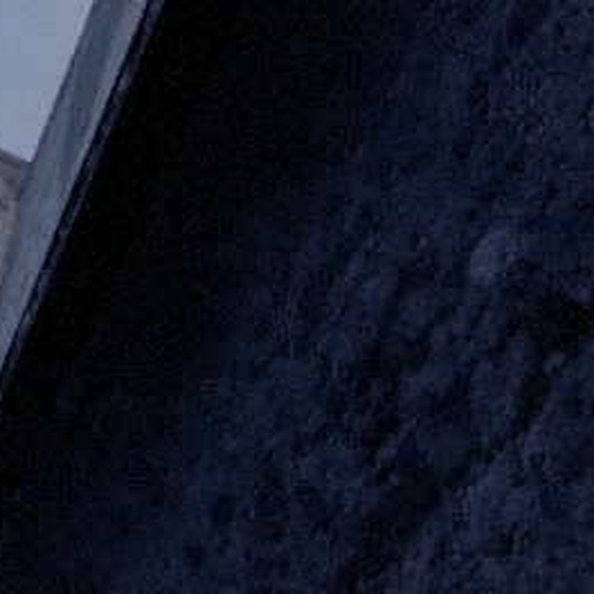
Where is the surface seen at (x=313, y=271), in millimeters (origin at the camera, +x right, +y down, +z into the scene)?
(55, -110, 2678)

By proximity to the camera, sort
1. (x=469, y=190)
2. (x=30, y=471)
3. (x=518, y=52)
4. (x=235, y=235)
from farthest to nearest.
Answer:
(x=30, y=471), (x=235, y=235), (x=469, y=190), (x=518, y=52)

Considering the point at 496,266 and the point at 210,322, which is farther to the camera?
the point at 210,322

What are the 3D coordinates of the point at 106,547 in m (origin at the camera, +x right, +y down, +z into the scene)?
(-0.88, 1.12, 3.43)

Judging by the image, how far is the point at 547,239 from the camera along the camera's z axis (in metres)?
2.26

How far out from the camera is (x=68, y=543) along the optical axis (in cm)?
357

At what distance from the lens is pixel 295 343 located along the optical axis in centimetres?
276

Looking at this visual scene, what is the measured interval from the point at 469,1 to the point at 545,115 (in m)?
0.45

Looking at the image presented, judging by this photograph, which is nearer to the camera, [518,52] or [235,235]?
[518,52]

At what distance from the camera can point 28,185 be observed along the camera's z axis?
823 cm

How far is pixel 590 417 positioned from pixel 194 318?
150 centimetres

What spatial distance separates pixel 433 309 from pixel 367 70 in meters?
0.85

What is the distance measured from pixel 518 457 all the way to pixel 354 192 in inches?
39.7

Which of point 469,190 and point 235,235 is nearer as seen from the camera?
point 469,190

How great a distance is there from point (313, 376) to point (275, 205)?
65 centimetres

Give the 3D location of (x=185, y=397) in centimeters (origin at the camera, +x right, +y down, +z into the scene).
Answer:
(-47, 40, 307)

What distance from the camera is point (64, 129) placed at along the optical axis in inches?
240

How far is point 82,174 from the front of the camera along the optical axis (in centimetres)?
238

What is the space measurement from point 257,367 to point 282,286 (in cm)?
35

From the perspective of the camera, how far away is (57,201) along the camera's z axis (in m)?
4.67

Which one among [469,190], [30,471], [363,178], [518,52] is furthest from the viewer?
[30,471]

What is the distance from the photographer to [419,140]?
2.40 metres

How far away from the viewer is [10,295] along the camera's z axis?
5.58 metres
